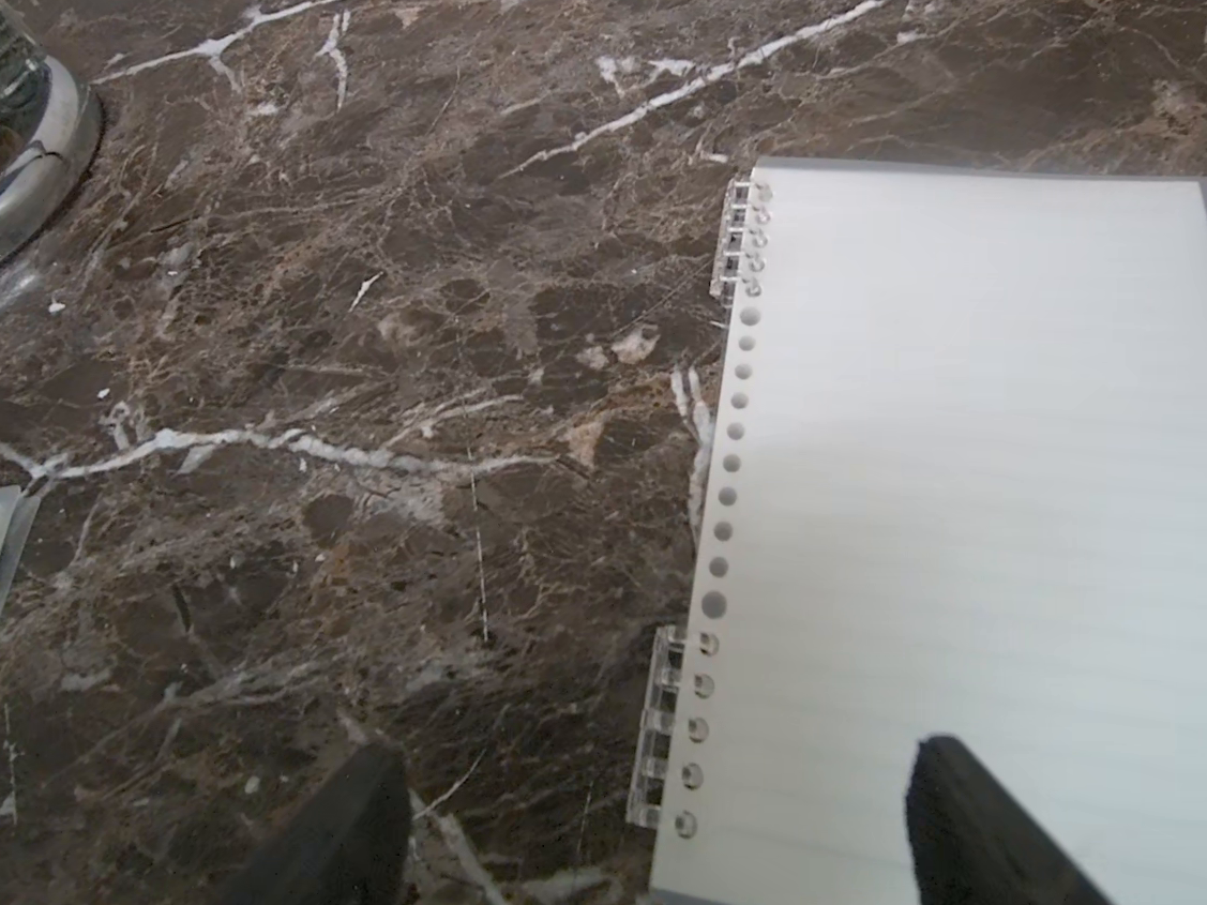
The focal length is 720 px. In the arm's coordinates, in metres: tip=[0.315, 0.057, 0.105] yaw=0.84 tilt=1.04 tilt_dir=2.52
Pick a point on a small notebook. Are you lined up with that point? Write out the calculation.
Small notebook: pixel (999, 508)
Going straight down, the gripper lands at: (725, 811)
Error right in the image ≈ 0.077 m
Error up in the image ≈ 0.067 m
Image right, in the arm's axes = (cos(yaw), sin(yaw)) = (cos(0.84), sin(0.84)) = (0.667, 0.745)
Image up, in the arm's axes = (-sin(yaw), cos(yaw)) = (-0.745, 0.667)
Move = error right * image right + error up * image up = 0.077 * (0.667, 0.745) + 0.067 * (-0.745, 0.667) = (0.001, 0.102) m
New position = tip + move = (0.315, 0.057) + (0.001, 0.102) = (0.316, 0.159) m
Distance to move = sqrt(0.001^2 + 0.102^2) = 0.102 m
Lined up (within 0.02 m)? 0.102 >= 0.02, so no
